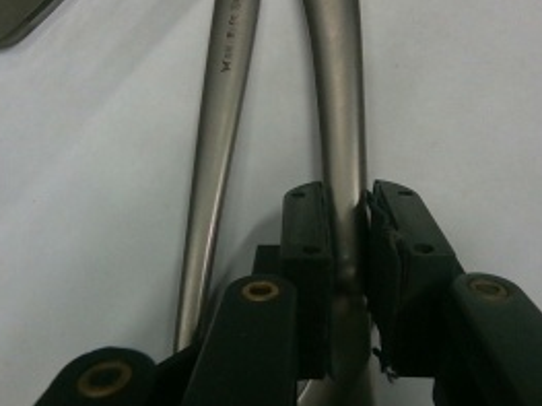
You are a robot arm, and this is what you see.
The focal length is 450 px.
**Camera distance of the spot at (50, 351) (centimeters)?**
~11.0 cm.

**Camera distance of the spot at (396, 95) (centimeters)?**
~11.9 cm.

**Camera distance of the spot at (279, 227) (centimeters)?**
~11.1 cm.

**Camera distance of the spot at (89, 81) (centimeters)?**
~13.1 cm.

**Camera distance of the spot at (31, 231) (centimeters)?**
~12.0 cm.

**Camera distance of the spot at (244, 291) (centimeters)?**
~7.0 cm.

